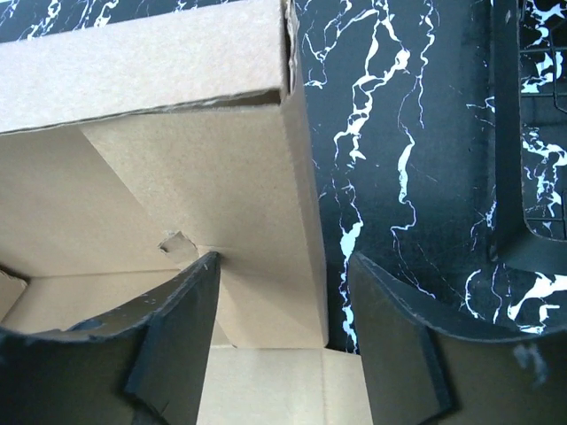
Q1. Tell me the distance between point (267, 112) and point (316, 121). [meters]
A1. 0.214 meters.

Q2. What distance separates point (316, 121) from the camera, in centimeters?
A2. 29.6 centimeters.

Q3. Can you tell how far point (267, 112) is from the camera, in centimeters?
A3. 9.1 centimeters.

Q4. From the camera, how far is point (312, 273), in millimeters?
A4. 155 millimeters.

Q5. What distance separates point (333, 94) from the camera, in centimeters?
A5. 30.0 centimeters.

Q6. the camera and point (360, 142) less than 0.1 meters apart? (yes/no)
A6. No.

